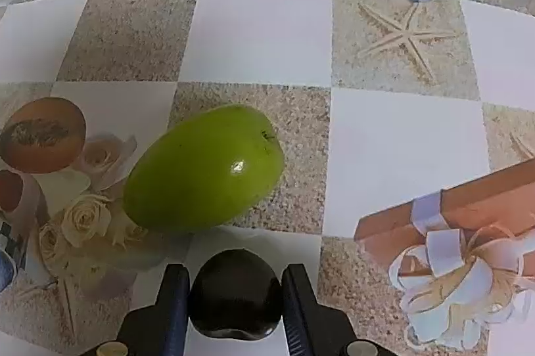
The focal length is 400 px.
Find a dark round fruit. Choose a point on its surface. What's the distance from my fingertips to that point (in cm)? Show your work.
Where the fingertips would meet: pixel (234, 283), depth ~ 12.9 cm
Dark round fruit: pixel (234, 300), depth ~ 11.3 cm
Ahead = object depth - fingertip depth = 11.3 - 12.9 = -1.6 cm
Right of the fingertips ~ 0.0 cm
Down from the fingertips ~ 0.0 cm
Straight-line distance = sqrt(ahead**2 + right**2 + down**2) = sqrt((-1.6)**2 + 0.0**2 + 0.0**2) = 1.6 cm
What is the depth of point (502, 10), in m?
0.160
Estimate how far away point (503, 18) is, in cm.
15.8
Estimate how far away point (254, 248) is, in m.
0.141
